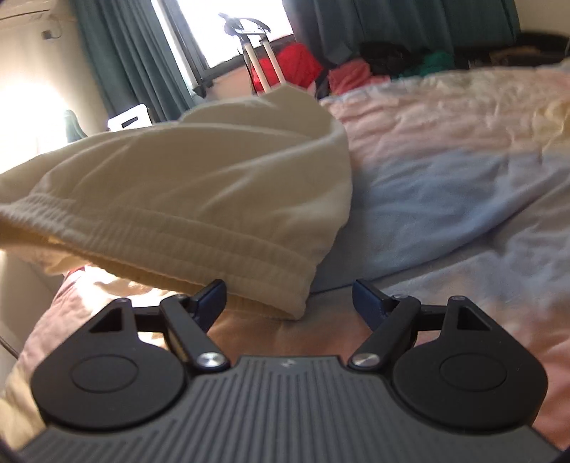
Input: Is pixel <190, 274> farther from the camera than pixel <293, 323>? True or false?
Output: False.
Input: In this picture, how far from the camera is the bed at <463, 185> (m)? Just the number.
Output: 0.215
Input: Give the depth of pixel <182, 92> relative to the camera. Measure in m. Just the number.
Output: 1.543
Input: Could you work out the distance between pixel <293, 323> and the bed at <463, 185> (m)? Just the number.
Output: 0.200
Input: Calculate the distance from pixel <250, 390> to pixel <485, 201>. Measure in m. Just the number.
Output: 0.236
